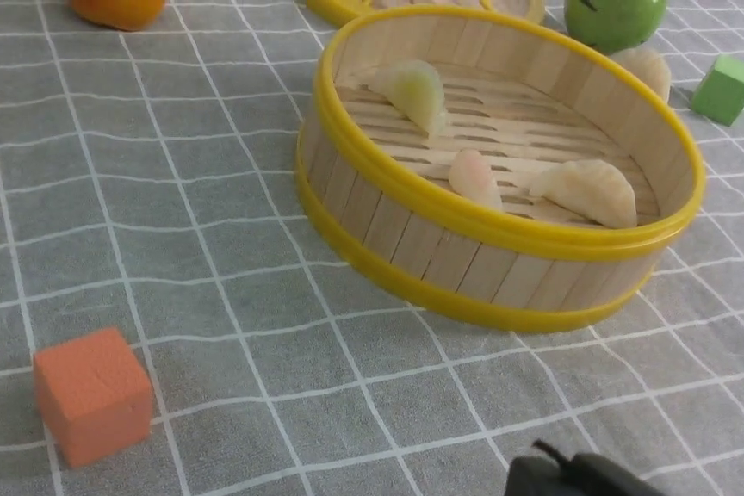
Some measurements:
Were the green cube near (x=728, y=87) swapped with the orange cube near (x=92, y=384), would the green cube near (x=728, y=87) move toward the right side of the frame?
No
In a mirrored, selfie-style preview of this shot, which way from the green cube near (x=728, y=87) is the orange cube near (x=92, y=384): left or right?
Right
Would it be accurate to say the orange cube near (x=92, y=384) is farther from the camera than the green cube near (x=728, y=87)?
No
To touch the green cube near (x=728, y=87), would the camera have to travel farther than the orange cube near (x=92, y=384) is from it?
Yes
